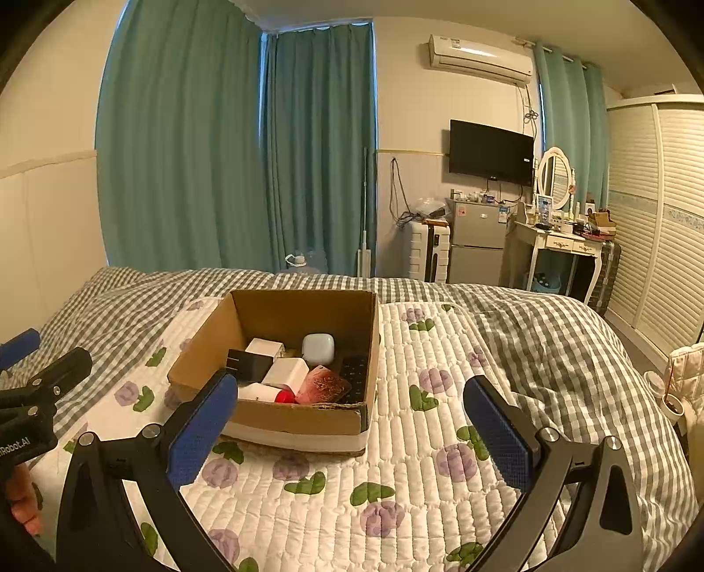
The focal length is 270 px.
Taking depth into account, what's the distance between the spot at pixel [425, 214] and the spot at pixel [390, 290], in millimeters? I get 1351 mm.
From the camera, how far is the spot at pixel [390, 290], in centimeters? Somewhere near 58.2 cm.
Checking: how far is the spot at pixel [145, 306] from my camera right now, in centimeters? The depth is 45.3 cm.
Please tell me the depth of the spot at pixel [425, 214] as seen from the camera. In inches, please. Somewhere near 68.8 in.
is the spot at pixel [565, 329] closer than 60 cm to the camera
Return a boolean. true
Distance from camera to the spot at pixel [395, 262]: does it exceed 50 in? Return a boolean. true
